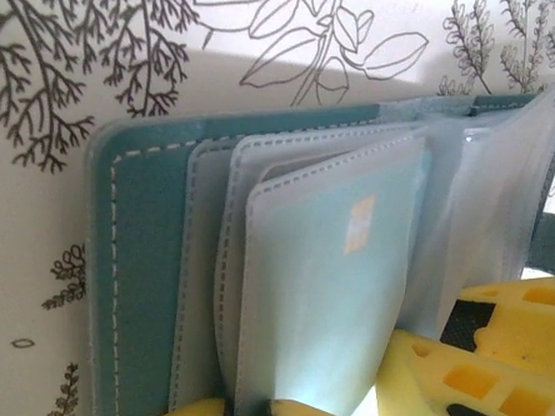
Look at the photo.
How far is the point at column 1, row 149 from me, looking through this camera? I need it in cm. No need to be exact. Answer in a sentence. From the lens, the point at column 1, row 149 is about 6 centimeters away.
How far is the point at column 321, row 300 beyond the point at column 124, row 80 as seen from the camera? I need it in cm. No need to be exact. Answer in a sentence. From the viewpoint, the point at column 321, row 300 is farther than the point at column 124, row 80 by approximately 3 centimeters.
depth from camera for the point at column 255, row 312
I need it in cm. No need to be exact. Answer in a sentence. The range from the camera to the point at column 255, row 312 is 8 centimeters.
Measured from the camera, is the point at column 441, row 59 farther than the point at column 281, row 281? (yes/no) Yes
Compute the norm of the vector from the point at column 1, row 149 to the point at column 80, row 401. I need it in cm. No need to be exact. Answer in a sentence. In the real scene, the point at column 1, row 149 and the point at column 80, row 401 are separated by 5 centimeters, point to point.
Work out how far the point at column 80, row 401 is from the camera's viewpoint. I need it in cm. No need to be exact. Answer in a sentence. The point at column 80, row 401 lies at roughly 8 centimeters from the camera.
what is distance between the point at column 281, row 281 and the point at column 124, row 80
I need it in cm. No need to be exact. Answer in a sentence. The 3D distance between the point at column 281, row 281 and the point at column 124, row 80 comes to 4 centimeters.
